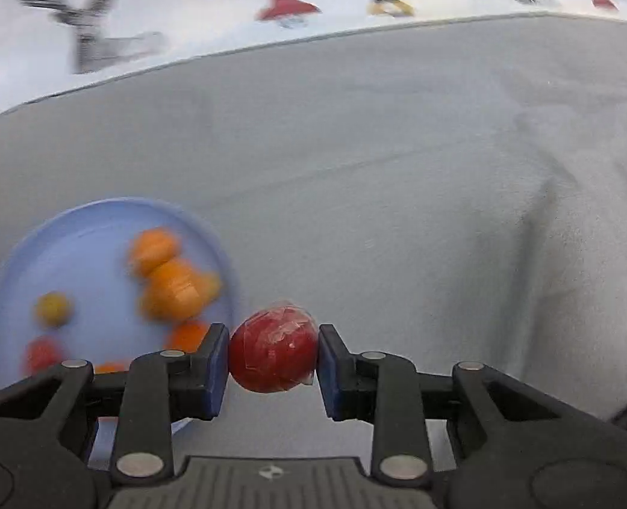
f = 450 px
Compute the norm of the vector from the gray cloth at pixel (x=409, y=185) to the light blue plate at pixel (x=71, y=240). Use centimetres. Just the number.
29.6
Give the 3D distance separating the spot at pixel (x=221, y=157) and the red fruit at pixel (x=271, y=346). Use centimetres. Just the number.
29.9
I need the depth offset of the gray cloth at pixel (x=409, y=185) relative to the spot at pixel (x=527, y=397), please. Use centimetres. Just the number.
30.9
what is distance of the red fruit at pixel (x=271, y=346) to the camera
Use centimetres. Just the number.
13.4
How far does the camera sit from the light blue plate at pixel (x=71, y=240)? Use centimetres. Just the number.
33.1
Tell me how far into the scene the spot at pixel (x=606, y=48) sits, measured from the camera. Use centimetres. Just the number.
53.8
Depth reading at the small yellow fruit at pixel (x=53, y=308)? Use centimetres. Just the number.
29.3
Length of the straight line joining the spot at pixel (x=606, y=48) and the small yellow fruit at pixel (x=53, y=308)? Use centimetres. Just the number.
78.7
